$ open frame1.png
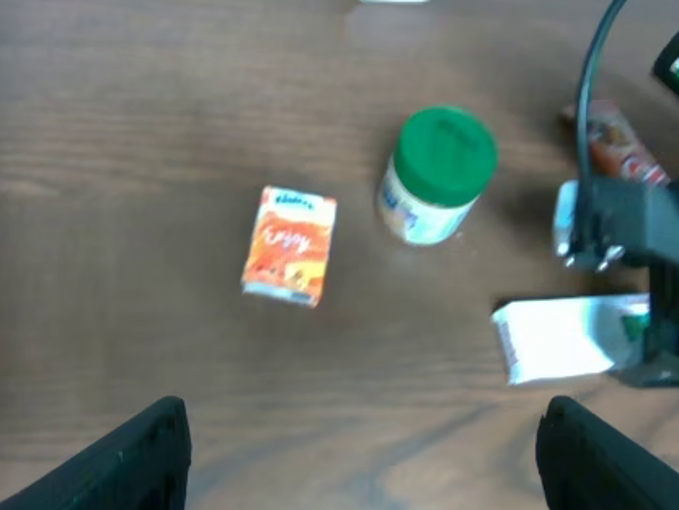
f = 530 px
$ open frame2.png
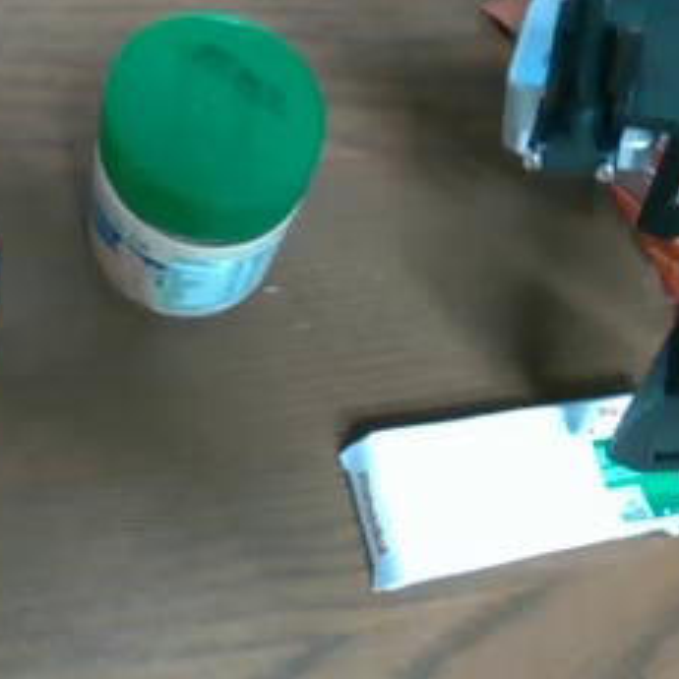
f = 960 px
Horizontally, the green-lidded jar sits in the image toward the left.
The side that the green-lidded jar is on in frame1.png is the right.
